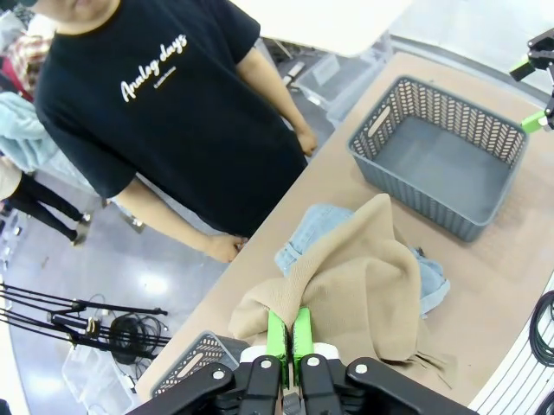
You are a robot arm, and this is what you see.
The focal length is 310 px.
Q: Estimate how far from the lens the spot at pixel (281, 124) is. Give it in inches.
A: It's roughly 29.0 inches from the lens.
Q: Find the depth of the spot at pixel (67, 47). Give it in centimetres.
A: The camera is 36.8 centimetres from the spot at pixel (67, 47).
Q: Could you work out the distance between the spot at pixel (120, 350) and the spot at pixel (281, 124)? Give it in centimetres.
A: roughly 151.3 centimetres
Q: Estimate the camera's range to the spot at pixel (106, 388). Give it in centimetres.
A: Close to 173.7 centimetres.
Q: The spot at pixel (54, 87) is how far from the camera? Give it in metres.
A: That's 0.392 metres.
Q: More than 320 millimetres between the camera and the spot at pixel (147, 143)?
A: Yes.
